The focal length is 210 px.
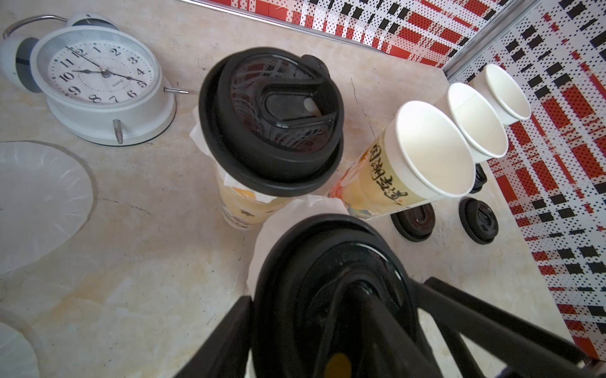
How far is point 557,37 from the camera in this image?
47.9cm

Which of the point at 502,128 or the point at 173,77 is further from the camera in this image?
the point at 173,77

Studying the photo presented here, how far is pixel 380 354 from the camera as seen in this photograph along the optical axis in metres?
0.074

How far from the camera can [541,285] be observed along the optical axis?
1.465 feet

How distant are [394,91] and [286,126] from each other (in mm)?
477

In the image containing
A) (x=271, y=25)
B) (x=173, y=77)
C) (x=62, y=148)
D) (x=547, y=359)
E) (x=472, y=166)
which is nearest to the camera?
(x=547, y=359)

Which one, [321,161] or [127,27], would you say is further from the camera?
[127,27]

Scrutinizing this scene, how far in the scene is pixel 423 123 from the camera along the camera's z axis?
0.678ft

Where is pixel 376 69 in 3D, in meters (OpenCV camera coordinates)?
(0.165, -0.257, 0.501)

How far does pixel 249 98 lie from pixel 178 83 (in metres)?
0.262

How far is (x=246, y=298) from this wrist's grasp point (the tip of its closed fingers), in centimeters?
2.6

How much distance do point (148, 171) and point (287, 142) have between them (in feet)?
0.727

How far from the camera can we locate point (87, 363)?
179mm

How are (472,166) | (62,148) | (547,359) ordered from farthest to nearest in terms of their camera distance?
1. (62,148)
2. (472,166)
3. (547,359)

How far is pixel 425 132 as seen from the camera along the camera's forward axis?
0.695ft

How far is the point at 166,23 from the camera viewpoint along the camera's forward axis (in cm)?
32.8

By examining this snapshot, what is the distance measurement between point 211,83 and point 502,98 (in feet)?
1.216

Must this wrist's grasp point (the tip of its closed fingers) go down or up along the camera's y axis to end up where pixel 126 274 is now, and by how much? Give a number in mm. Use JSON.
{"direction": "down", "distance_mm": 30}

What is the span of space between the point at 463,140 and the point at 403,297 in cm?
16.7

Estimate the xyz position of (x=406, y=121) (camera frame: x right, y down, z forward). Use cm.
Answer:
(9.0, -5.5, 19.2)

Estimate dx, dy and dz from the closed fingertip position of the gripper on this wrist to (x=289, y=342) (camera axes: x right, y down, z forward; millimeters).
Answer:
(-7, 6, -12)

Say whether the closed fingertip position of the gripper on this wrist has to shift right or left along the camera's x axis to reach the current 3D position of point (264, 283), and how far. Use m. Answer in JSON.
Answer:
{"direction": "left", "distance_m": 0.019}

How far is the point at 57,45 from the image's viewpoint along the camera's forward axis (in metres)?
0.213

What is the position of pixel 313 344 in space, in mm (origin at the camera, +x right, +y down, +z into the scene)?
(3, 60, 87)

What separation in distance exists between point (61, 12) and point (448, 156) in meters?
0.494

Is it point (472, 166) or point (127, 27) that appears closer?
point (472, 166)

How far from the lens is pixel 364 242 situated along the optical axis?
0.336 ft
